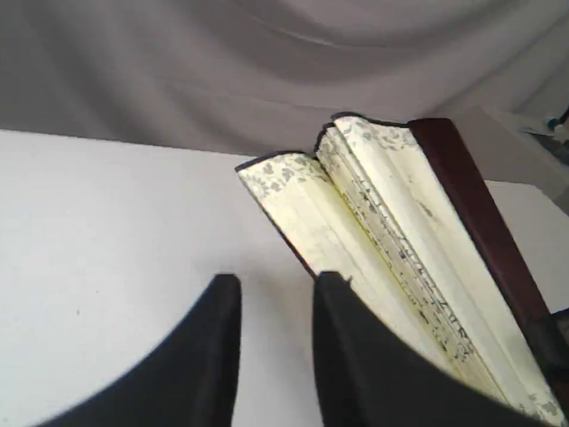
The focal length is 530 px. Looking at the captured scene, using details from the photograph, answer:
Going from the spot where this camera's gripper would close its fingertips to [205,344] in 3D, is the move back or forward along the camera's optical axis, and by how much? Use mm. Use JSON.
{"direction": "back", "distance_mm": 37}

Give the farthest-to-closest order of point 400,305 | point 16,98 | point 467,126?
point 467,126 → point 16,98 → point 400,305

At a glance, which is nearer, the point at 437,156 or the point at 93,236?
the point at 437,156

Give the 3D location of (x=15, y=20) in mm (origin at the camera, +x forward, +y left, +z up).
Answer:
(1086, 560, 402)

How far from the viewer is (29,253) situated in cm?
31.7

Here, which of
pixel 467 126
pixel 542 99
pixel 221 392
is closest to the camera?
pixel 221 392

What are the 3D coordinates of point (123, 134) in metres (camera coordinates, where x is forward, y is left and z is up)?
(1.391, 0.425, 0.207)

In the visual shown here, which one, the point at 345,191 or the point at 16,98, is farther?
the point at 16,98

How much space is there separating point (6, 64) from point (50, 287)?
3.350ft

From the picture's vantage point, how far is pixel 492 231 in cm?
26.8

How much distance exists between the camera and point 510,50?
1.90m

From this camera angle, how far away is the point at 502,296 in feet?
0.86

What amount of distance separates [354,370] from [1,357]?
0.795 feet

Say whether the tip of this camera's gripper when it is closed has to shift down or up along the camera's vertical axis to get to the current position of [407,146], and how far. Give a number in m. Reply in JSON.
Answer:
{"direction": "up", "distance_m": 0.056}

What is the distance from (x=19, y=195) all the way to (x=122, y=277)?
9.1 centimetres

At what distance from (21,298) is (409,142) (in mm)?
224

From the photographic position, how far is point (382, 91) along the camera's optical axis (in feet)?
5.62

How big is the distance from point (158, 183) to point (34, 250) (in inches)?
4.89

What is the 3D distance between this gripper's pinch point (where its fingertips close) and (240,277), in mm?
258

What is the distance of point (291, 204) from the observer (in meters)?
0.26

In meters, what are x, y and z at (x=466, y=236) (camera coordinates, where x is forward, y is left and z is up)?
(0.265, -0.088, -0.011)

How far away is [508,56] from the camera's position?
1.91 meters

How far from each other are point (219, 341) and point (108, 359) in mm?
225

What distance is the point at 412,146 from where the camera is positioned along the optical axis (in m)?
0.27

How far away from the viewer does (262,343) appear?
342 millimetres

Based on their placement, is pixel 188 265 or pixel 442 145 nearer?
pixel 442 145

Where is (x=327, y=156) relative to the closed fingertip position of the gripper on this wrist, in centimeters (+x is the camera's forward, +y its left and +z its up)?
(14.7, -2.3, 5.1)
